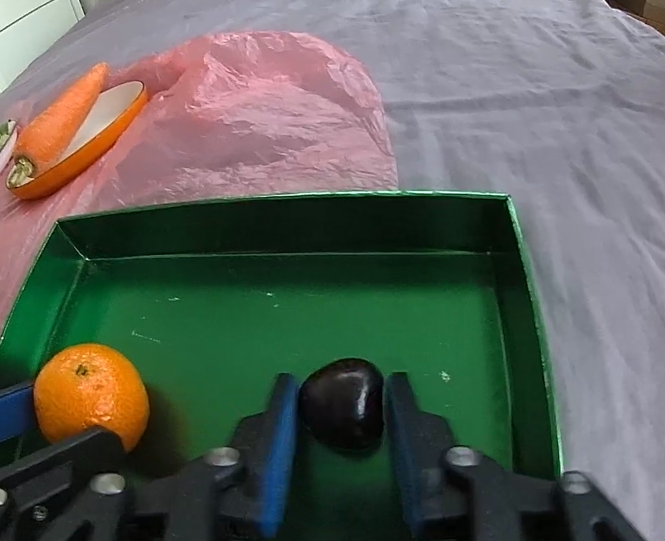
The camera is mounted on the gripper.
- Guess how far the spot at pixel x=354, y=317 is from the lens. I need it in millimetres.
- Around 147mm.
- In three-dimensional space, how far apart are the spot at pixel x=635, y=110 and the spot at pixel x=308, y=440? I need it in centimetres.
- They're about 32.4cm apart.
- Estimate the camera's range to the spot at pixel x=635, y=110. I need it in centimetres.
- Maybe 21.4cm.
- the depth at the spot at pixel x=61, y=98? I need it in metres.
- Depth: 0.295m.
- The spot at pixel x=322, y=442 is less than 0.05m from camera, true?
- no
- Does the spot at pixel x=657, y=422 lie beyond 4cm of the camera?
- yes
